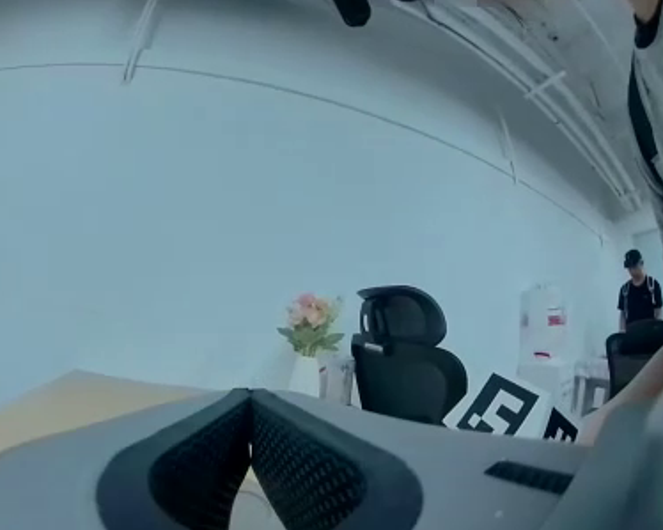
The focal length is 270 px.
Is point (114, 376) or point (144, 45) the nearer one?
[a] point (114, 376)
[b] point (144, 45)
=> a
Which one is more in the foreground, point (451, 77) or point (358, 273)?
[a] point (451, 77)
[b] point (358, 273)
=> b
I want to know how far point (155, 75) is from point (204, 20).
[a] 55 cm
[b] 100 cm
[c] 17 cm
[d] 30 cm
=> a
Camera distance of point (155, 75)?
[a] 146 cm
[b] 92 cm
[c] 58 cm
=> b
